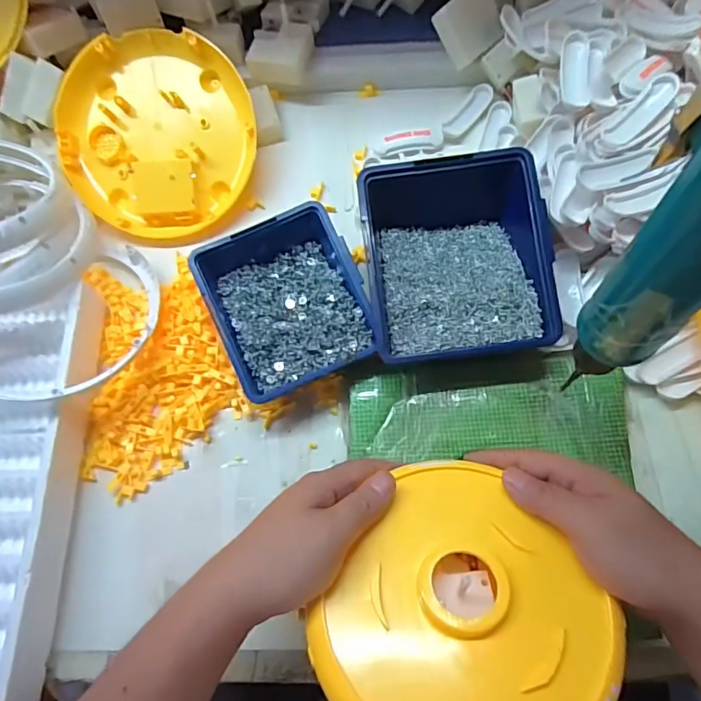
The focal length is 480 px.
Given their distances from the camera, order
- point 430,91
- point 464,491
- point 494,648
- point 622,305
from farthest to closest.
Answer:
1. point 430,91
2. point 464,491
3. point 494,648
4. point 622,305

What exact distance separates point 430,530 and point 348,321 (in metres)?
0.183

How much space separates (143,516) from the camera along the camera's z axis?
0.393m

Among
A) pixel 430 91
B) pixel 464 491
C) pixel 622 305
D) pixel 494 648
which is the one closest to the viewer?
pixel 622 305

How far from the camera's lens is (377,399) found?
39.7cm

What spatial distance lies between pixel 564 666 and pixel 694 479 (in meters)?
0.216

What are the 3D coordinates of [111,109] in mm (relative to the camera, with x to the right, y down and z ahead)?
(-230, -227, 497)

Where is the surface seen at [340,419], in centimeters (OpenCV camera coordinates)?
(-0.8, 6.1, 40.8)

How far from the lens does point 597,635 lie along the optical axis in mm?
241

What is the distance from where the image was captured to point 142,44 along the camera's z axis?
492mm

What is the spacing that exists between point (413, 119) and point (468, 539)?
430 millimetres

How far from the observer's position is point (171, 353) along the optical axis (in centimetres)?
42.6

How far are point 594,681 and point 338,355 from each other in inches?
10.71

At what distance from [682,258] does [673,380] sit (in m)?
0.285

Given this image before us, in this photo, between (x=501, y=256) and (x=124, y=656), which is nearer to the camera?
(x=124, y=656)

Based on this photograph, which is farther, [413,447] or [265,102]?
[265,102]

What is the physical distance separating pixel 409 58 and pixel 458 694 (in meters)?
0.556

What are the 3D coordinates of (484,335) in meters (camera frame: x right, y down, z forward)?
(0.107, -0.009, 0.382)

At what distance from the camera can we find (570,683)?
0.745 feet

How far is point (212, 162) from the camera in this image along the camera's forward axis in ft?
1.633

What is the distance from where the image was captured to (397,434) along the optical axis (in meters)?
0.387

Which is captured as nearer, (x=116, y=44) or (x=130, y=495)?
(x=130, y=495)

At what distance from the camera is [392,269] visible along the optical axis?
41.5 centimetres
